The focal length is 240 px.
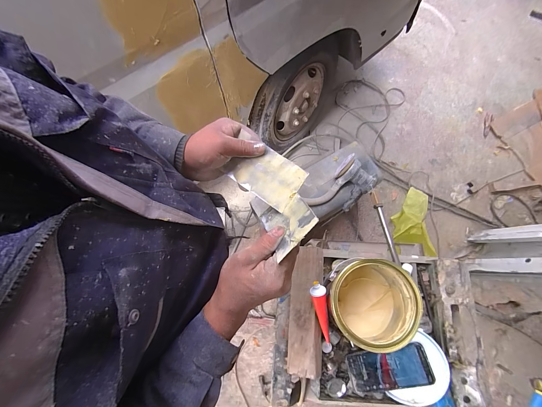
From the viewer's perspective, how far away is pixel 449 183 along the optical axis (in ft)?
5.263

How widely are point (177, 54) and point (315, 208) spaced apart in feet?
2.672

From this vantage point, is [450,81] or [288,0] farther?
[450,81]

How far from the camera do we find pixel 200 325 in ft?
1.059

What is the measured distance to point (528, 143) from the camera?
1695mm

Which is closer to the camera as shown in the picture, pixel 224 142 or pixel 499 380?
pixel 224 142

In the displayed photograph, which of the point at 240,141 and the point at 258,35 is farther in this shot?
the point at 258,35

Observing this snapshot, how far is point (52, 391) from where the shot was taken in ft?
0.558

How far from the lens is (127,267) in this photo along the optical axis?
0.220 meters

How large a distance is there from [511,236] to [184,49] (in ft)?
5.697

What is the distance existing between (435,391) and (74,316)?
2.077ft

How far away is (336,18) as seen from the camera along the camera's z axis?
0.970m

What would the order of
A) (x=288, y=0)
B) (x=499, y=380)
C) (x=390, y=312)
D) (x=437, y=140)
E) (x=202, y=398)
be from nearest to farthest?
(x=202, y=398), (x=390, y=312), (x=288, y=0), (x=499, y=380), (x=437, y=140)

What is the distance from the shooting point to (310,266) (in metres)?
0.554

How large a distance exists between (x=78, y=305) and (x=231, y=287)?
0.165 metres

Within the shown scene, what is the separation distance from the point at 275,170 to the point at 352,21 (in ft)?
3.399

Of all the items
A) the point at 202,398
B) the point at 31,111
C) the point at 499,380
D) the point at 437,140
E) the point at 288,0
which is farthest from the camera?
the point at 437,140

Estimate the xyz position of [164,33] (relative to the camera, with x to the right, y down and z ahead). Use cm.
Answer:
(-26.1, -41.6, 59.2)

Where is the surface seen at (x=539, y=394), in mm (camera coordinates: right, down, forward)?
(1419, 1006, 1277)

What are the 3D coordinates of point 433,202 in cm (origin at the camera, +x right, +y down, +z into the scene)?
(104.7, -0.3, 156.3)

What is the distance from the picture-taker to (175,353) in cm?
32.0

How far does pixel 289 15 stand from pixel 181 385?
0.988 metres

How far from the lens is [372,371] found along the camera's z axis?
515 mm
